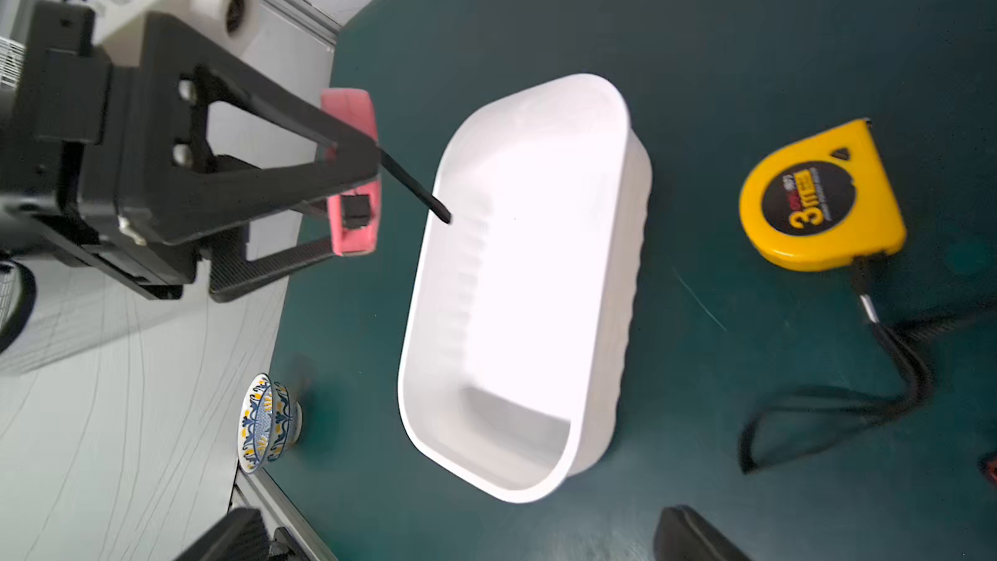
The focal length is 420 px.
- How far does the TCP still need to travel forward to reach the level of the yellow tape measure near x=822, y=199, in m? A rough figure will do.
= 0.13
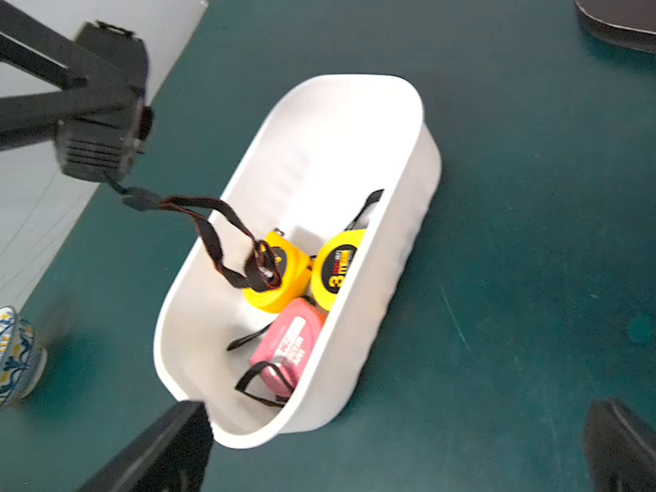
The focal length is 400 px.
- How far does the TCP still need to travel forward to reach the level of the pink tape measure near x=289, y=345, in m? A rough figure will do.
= 0.15
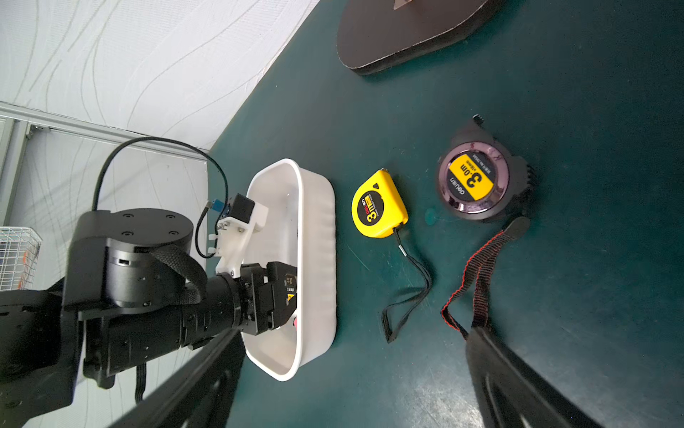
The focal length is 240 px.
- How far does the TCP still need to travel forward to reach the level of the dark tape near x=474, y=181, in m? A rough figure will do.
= 0.10
